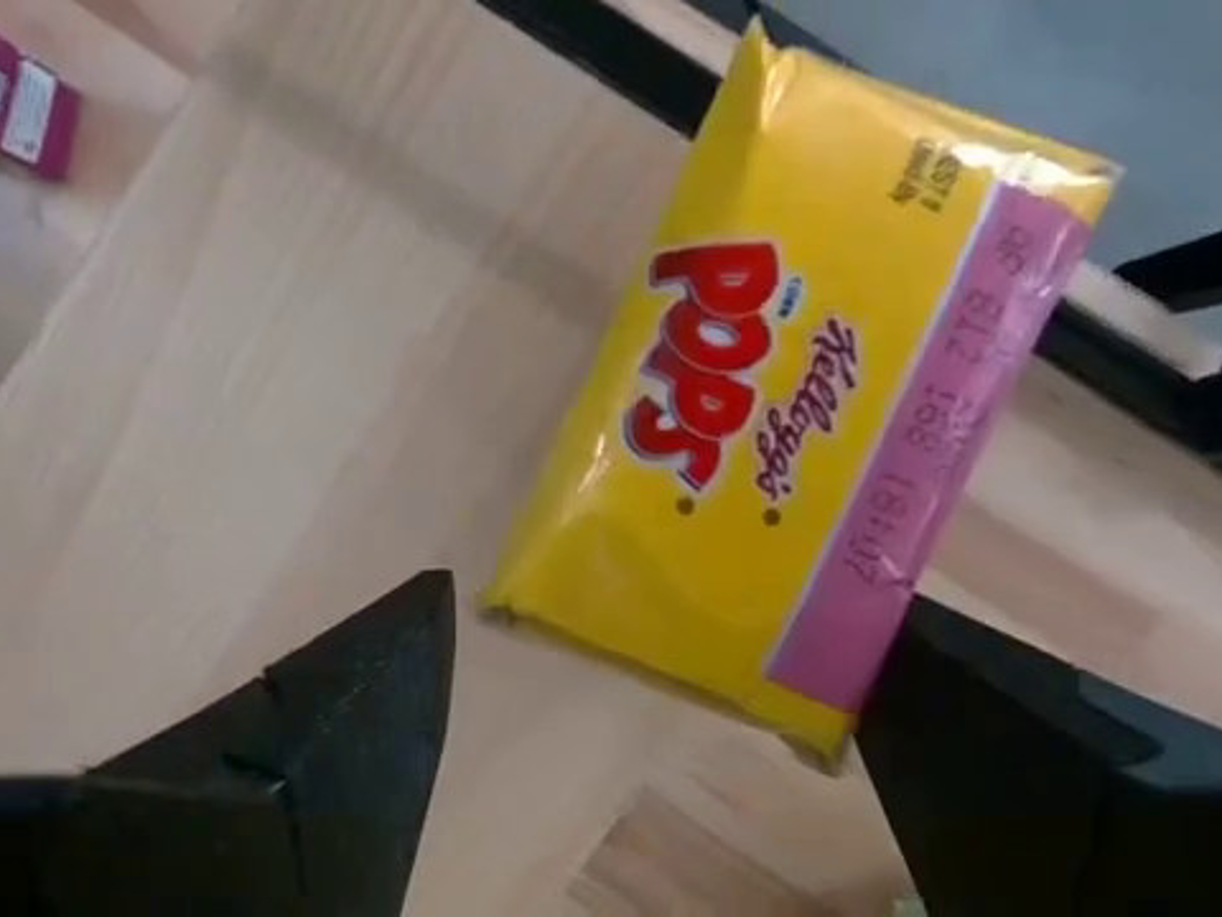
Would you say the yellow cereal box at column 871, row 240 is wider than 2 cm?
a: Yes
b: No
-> a
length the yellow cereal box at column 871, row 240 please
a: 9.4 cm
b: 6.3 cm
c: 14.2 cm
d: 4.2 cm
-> b
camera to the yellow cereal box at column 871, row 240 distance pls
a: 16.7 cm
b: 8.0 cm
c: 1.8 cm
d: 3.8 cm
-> b
